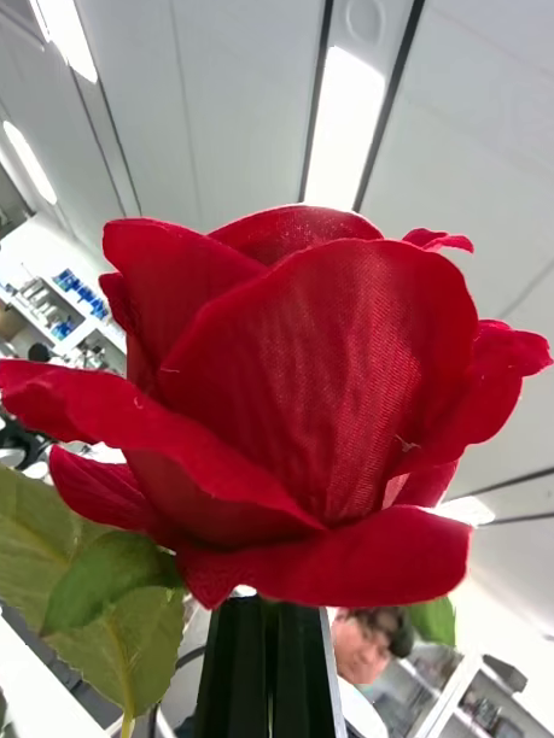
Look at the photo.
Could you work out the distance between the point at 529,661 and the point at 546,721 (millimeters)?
569
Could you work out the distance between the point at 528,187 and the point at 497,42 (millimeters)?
556
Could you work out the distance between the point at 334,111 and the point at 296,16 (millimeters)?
423
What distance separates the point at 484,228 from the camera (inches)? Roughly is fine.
88
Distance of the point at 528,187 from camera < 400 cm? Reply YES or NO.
YES
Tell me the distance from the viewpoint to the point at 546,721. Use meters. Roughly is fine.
5.03
